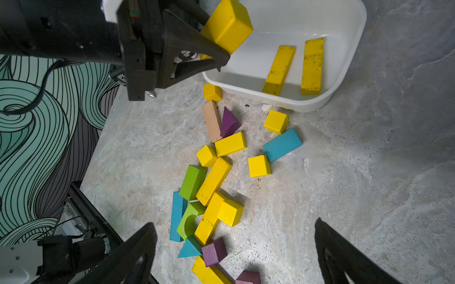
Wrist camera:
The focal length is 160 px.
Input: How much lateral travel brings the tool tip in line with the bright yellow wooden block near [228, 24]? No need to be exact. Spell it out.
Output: left by five millimetres
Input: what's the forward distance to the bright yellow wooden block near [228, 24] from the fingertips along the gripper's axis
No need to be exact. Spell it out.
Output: one hundred twenty-five millimetres
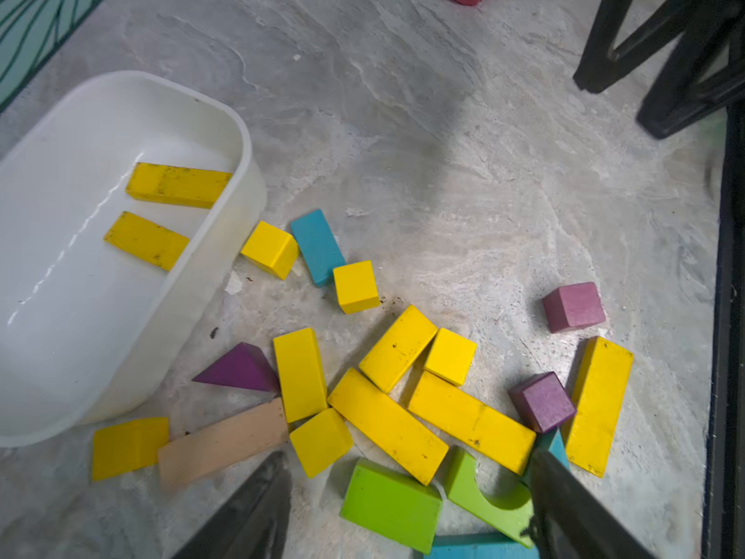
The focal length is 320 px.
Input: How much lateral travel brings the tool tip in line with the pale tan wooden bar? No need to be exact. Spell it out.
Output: left by one hundred thirty millimetres
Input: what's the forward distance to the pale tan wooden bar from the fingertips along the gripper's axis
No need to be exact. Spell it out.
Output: eighty-eight millimetres
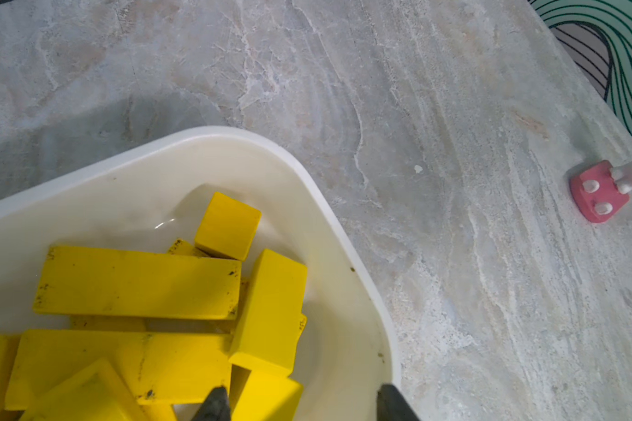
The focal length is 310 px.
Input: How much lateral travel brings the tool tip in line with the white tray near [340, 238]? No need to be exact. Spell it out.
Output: right by eighteen millimetres
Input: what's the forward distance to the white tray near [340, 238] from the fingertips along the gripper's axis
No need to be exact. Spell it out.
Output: seventy-two millimetres
